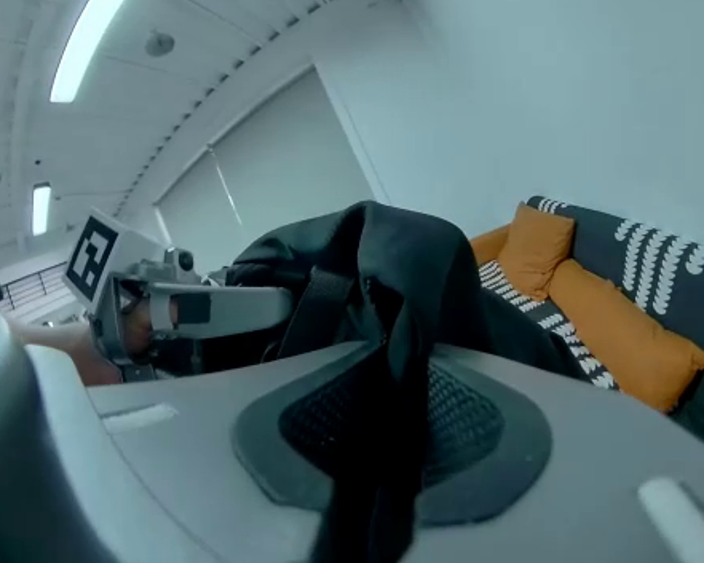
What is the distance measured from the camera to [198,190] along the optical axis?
9.439 ft

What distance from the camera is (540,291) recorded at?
2.523 feet

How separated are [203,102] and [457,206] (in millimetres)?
2924

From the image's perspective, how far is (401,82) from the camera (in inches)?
58.06

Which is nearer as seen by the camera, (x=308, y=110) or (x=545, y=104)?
(x=545, y=104)

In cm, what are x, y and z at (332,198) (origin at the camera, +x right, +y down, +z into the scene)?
(-20.4, -79.9, 228.3)

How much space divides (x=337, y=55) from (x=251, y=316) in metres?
2.370

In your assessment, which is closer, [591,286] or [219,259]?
[591,286]

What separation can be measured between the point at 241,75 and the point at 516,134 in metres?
2.576

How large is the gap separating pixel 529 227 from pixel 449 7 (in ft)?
4.249

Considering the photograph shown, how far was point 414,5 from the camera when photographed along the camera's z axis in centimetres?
109.0

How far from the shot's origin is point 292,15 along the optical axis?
51.92 inches

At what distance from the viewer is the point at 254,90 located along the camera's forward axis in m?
1.897

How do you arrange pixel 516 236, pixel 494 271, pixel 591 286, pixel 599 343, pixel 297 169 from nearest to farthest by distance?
1. pixel 599 343
2. pixel 591 286
3. pixel 516 236
4. pixel 494 271
5. pixel 297 169

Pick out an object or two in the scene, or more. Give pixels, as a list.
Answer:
- bag [355,262]

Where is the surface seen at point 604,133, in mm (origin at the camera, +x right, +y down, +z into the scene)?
(671, -368, 349)

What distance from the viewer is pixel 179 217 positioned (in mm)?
3207

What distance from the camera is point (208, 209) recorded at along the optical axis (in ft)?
9.630
